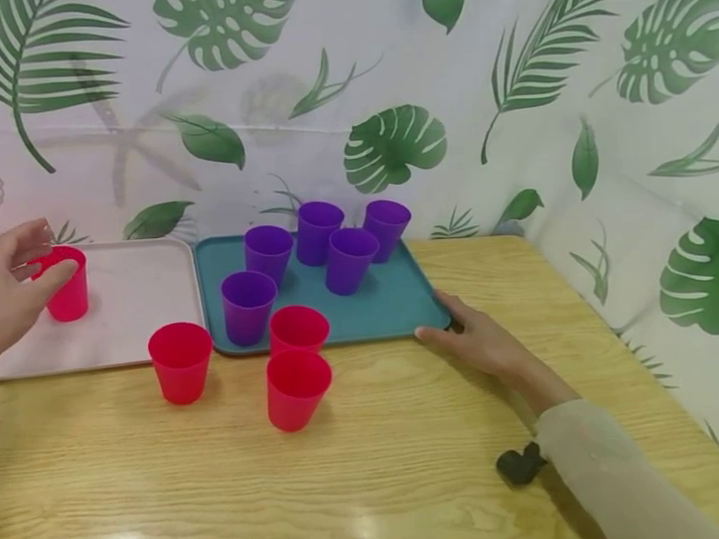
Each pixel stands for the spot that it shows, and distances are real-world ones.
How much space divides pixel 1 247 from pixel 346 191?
1.448ft

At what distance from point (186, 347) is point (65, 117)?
12.08 inches

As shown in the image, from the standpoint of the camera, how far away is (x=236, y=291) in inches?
21.48

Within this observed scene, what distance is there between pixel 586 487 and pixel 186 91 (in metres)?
0.556

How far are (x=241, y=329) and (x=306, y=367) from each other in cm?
12.4

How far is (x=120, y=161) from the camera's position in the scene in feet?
1.841

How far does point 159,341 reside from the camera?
464mm

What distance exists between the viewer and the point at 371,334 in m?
0.660

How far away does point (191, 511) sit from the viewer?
0.439m

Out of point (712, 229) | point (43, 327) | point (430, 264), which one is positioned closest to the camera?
point (43, 327)

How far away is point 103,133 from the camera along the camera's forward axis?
535mm

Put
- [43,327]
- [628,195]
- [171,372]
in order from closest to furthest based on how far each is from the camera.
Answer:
[171,372] < [43,327] < [628,195]

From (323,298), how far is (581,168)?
40.0 cm

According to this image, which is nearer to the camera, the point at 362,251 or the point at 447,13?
the point at 447,13

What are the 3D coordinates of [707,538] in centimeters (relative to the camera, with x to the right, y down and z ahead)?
(25.0, 21.8, 43.2)

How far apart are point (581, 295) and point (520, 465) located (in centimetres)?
33.6

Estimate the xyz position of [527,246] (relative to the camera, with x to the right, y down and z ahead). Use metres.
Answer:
(0.256, -0.041, 0.856)

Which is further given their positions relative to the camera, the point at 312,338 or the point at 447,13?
the point at 447,13

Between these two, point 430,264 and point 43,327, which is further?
point 430,264

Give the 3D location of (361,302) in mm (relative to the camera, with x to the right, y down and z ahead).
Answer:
(2, 49, 691)

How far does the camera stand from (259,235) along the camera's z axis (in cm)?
60.0

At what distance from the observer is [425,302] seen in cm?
71.1

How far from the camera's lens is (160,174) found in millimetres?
593
